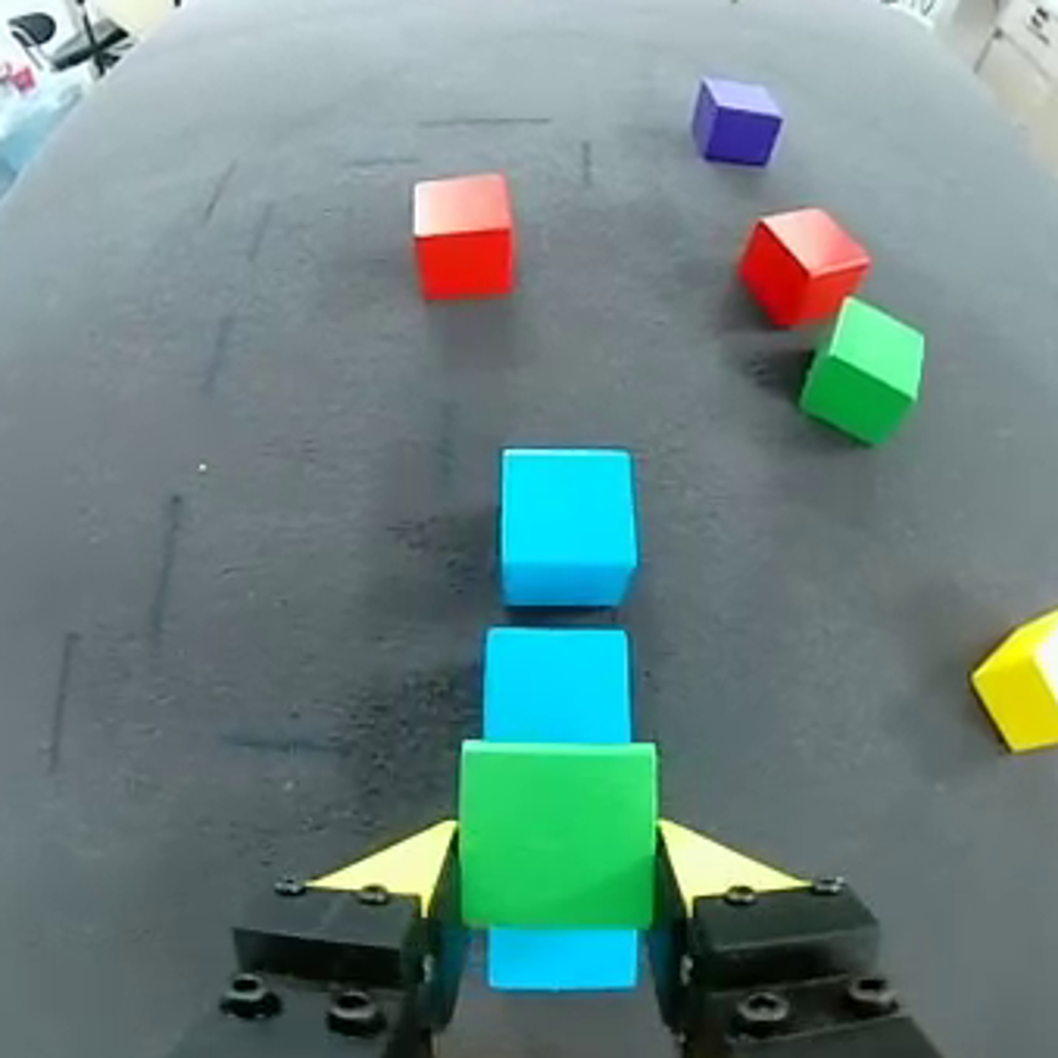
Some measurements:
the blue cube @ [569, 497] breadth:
3.0 cm
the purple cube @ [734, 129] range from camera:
22.6 cm
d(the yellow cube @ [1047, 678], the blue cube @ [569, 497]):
13.9 cm
